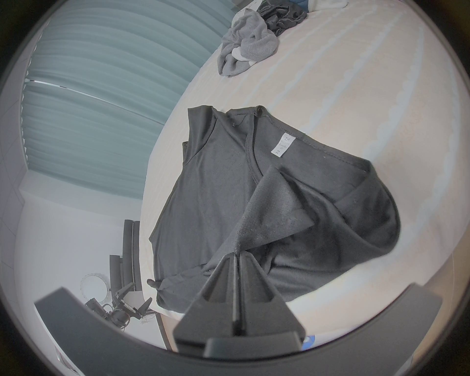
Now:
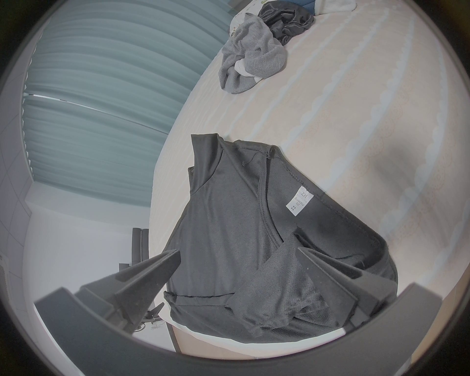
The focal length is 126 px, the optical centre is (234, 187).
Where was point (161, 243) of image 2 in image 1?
[151, 224]
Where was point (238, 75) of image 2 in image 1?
[235, 60]
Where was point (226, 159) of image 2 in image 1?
[219, 126]
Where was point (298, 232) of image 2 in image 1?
[282, 170]
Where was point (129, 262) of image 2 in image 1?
[120, 254]
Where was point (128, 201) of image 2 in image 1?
[122, 193]
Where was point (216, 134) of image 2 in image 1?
[210, 106]
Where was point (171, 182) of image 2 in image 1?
[166, 164]
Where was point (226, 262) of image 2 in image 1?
[213, 221]
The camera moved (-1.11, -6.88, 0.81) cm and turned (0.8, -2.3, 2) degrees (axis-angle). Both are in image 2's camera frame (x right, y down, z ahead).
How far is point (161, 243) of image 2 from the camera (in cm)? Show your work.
In image 1: (151, 224)
Lens distortion: too large to triangulate
Depth by eye ≈ 53.8 cm
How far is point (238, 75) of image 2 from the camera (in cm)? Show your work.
In image 1: (235, 60)
Lens distortion: too large to triangulate
Depth by eye ≈ 27.7 cm
